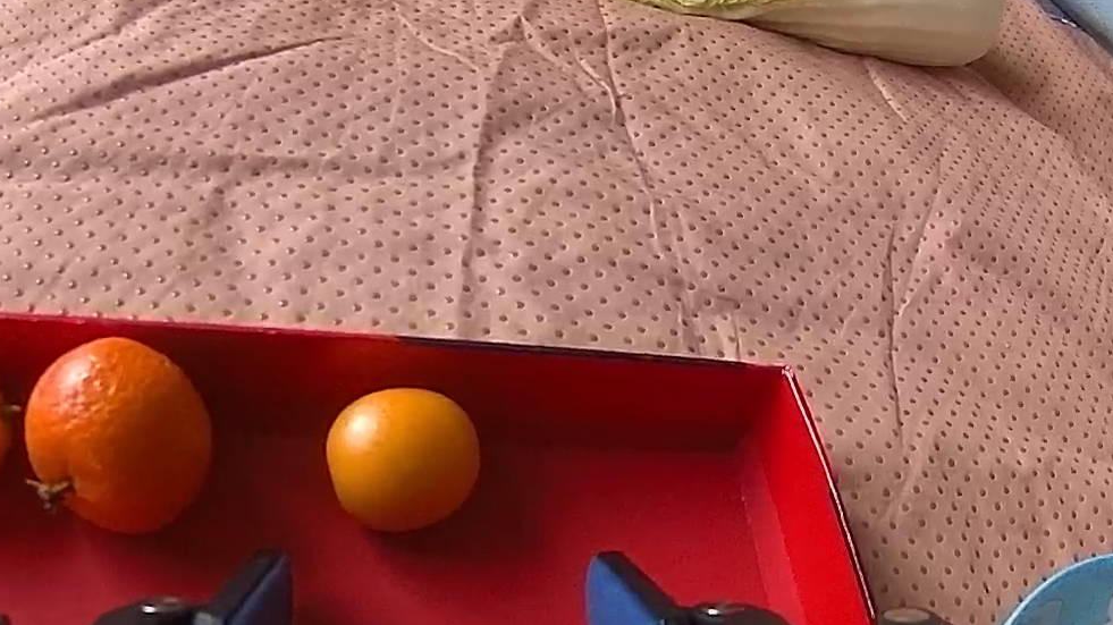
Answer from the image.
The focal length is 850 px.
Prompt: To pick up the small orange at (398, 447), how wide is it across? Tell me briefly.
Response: Maybe 31 millimeters.

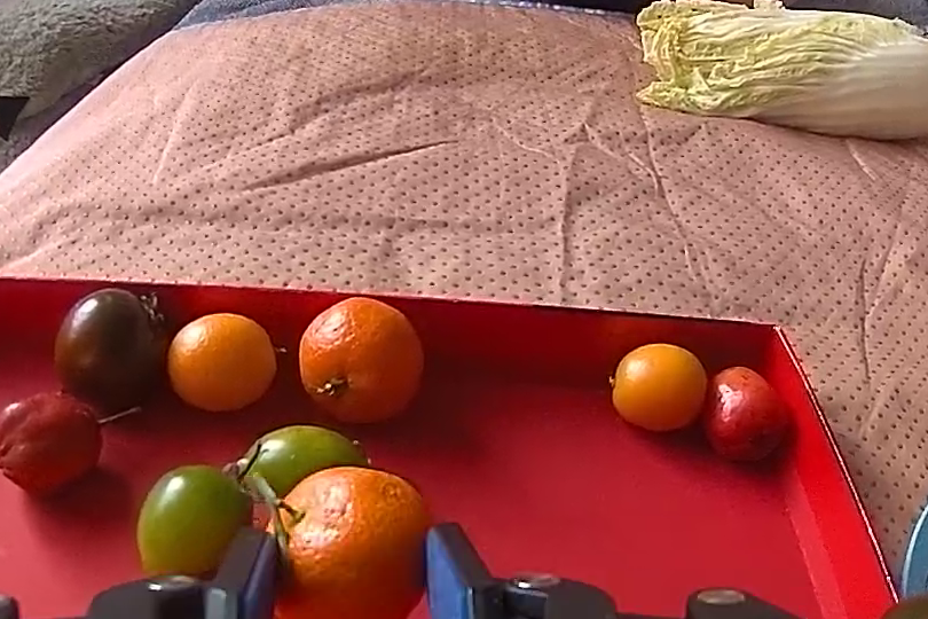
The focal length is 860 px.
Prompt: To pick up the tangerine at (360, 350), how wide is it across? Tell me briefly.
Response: Maybe 40 millimeters.

